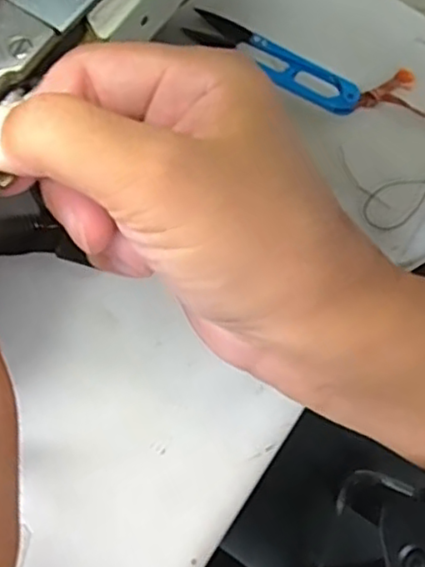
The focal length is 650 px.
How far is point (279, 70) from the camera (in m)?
0.345
